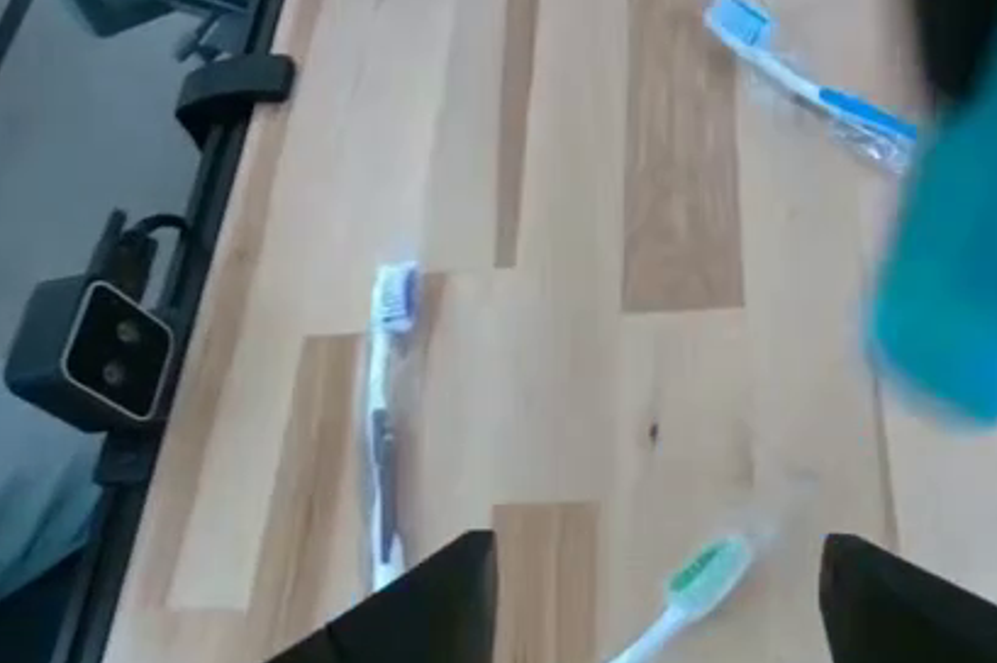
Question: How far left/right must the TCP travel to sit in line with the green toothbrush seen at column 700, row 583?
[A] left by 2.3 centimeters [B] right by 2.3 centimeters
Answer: B

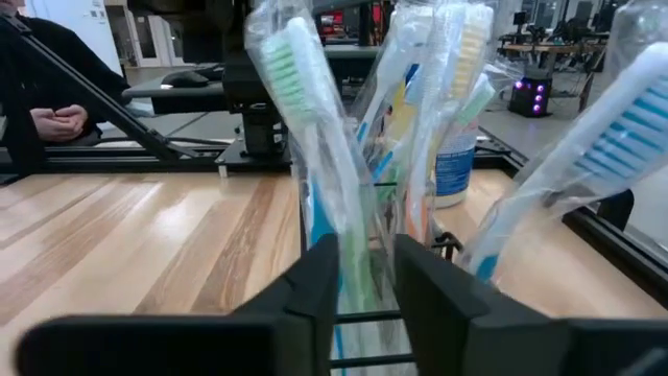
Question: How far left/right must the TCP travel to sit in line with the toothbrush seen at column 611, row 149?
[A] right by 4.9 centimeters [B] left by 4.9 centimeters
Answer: A

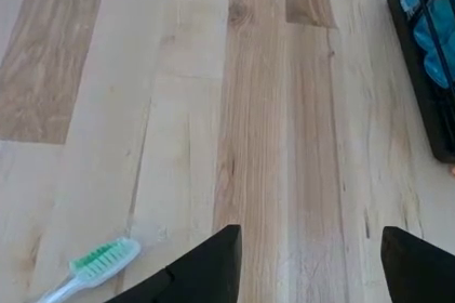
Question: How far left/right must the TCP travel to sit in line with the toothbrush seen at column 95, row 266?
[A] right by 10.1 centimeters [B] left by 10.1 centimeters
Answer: B

